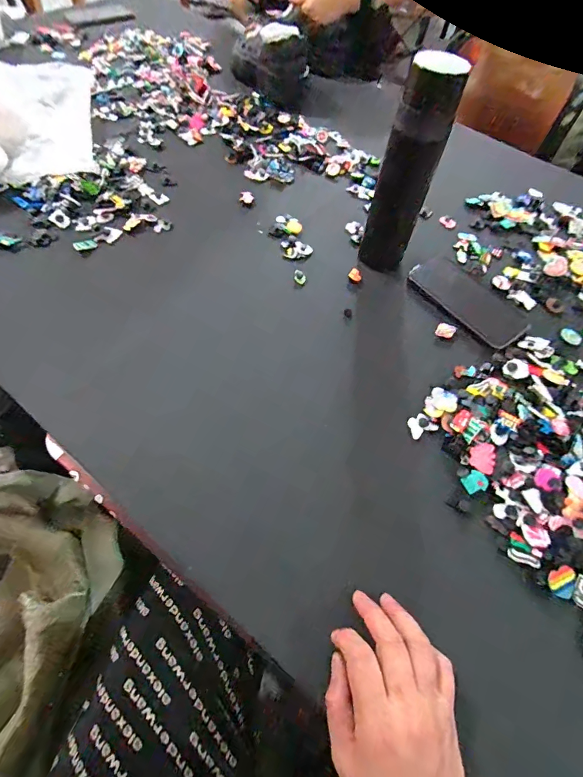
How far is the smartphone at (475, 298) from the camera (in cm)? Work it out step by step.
Edges: (417, 264), (518, 339)
Actual size across the view ≈ 17.1 cm
Apparent size = sqrt((518 - 417)^2 + (339 - 264)^2) = 126 px
Focal length ≈ 400 px
Depth = focal length * actual size / apparent size = 400 * 17.1 / 126 = 54.3 cm
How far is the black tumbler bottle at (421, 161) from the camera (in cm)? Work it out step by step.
Edges: (445, 51), (374, 270)
Actual size across the view ≈ 27.4 cm
Apparent size = sqrt((445 - 374)^2 + (270 - 51)^2) = 230 px
Depth = focal length * actual size / apparent size = 400 * 27.4 / 230 = 47.7 cm
